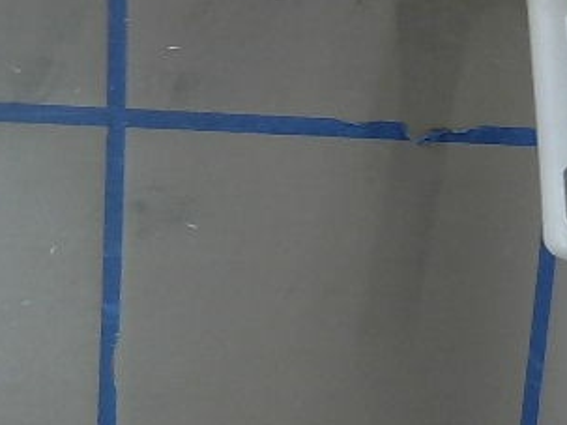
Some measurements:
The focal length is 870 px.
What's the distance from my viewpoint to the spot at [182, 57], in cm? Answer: 44 cm
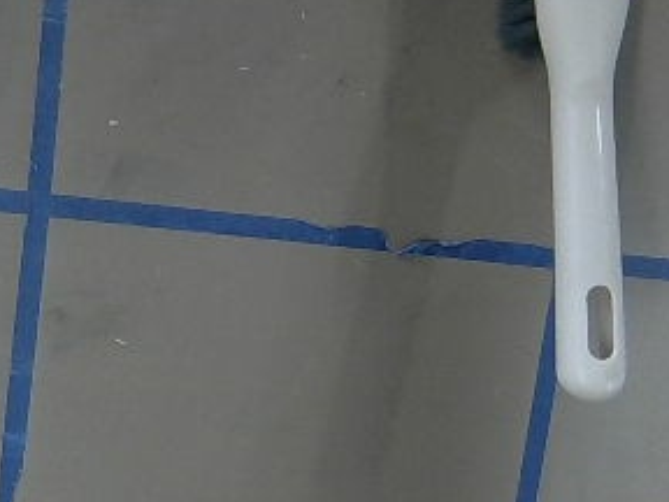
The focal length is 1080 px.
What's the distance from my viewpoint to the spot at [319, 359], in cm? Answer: 48 cm
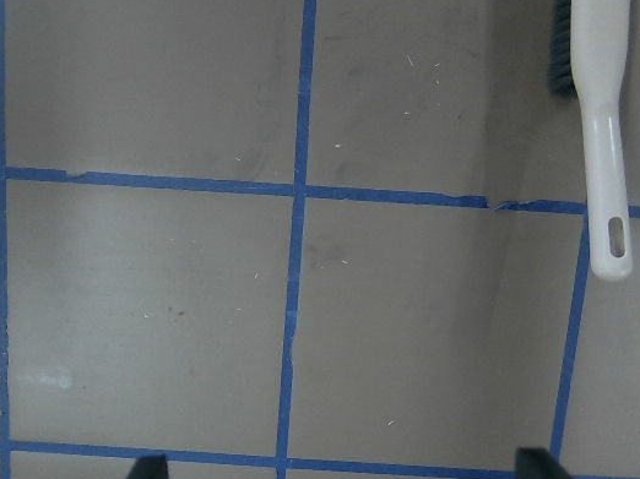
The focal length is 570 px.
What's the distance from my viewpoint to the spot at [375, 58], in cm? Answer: 45 cm
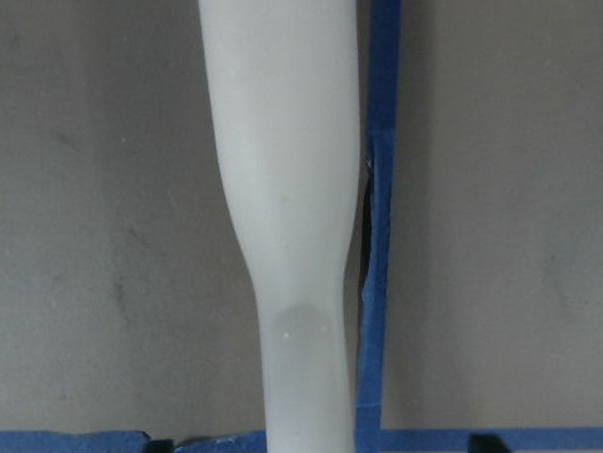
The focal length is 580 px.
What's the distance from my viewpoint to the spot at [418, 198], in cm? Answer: 21 cm
